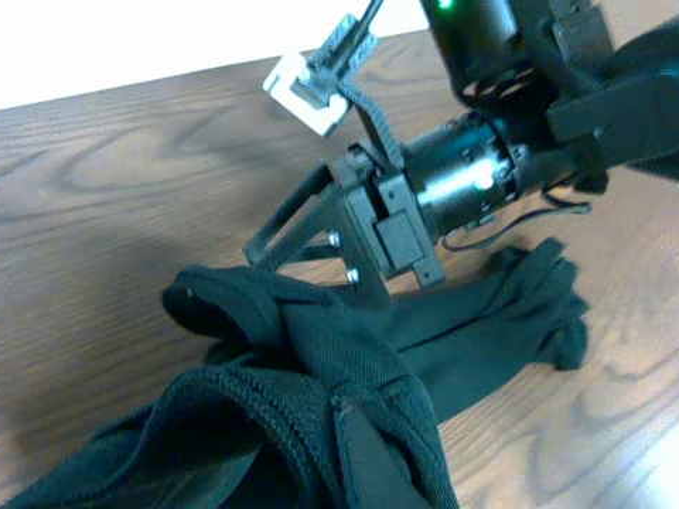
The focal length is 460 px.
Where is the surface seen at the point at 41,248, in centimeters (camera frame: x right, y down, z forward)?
(-25.0, -0.5, 37.5)

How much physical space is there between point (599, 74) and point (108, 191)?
0.395 metres

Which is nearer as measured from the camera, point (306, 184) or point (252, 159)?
point (306, 184)

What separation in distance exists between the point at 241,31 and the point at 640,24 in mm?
597

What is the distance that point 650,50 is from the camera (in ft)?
0.644

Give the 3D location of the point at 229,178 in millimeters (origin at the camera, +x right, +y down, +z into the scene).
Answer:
(-114, -78, 472)

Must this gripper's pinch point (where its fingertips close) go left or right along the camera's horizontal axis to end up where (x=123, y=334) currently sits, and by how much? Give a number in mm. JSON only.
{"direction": "left", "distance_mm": 169}

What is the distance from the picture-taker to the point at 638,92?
0.185 m

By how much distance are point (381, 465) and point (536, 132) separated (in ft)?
0.704

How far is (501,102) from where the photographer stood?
244 mm

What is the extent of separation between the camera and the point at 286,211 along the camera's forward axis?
285 mm

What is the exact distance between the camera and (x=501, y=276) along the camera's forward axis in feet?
1.527

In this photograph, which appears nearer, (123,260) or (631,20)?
(123,260)

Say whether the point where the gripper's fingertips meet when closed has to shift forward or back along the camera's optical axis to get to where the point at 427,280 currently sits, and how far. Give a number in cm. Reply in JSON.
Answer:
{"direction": "forward", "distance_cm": 13.5}

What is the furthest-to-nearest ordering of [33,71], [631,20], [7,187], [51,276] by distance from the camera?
[631,20], [33,71], [7,187], [51,276]

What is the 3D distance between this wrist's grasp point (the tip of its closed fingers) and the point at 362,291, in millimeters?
145

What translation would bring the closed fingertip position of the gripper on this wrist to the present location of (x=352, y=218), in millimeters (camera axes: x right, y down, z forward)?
(10, -51, 125)

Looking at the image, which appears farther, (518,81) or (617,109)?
(518,81)

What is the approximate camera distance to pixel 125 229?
0.407 metres

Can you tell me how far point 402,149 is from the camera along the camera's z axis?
0.249 m

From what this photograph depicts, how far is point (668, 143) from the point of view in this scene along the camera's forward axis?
0.186 meters

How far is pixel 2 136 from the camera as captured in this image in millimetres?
414

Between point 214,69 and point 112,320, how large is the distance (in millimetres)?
330

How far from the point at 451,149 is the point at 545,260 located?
0.953ft

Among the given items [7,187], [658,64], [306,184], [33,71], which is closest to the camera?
[658,64]

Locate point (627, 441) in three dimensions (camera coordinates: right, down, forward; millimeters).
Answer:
(286, 187, 462)

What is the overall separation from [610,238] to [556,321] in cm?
23.8
